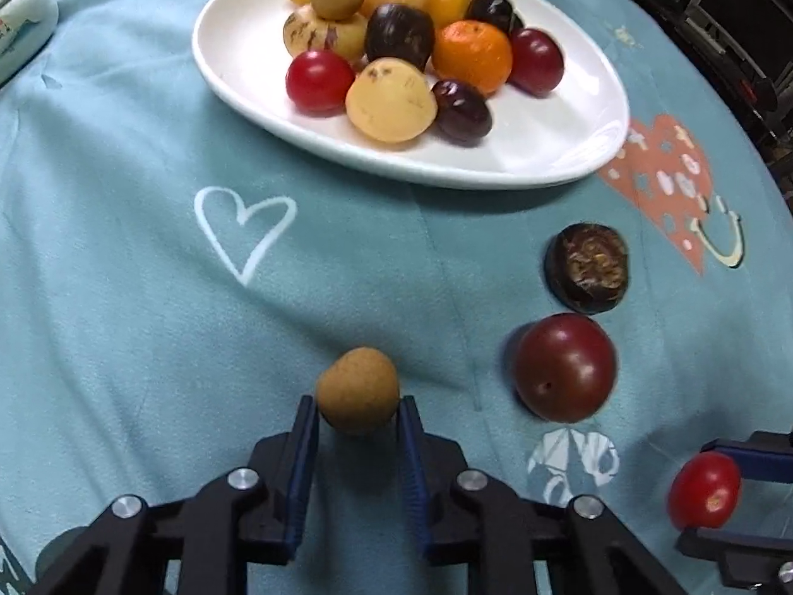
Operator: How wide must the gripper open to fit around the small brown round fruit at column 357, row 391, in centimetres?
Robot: Maybe 2.7 cm.
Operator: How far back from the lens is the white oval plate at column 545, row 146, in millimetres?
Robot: 173 mm or so.
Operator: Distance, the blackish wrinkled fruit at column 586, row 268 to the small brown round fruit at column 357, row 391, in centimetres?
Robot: It comes to 10.5 cm.
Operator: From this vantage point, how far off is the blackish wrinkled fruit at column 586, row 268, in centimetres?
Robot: Depth: 13.7 cm.
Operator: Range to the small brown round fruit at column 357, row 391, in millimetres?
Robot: 110 mm or so.
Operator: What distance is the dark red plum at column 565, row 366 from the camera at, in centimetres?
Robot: 11.1 cm, roughly.
